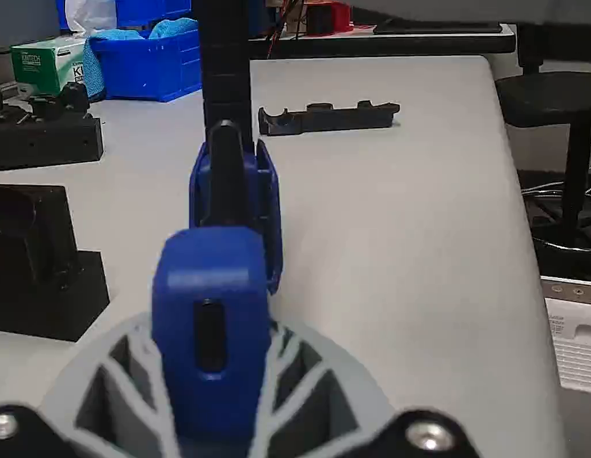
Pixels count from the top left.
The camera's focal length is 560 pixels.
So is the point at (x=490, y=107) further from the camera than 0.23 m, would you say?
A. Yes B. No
A. Yes
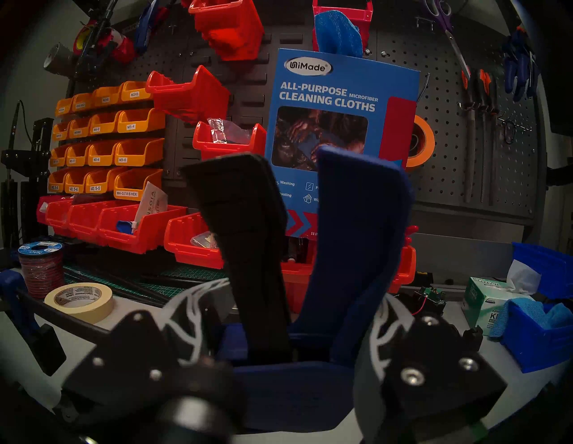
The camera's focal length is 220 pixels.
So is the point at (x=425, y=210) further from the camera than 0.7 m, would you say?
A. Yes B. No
B. No
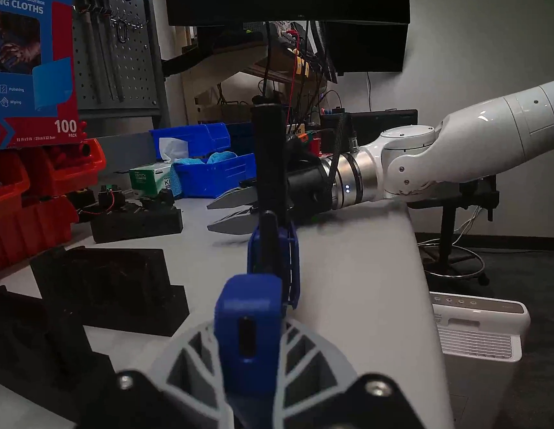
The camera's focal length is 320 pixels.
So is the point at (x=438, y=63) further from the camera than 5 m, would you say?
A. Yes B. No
B. No
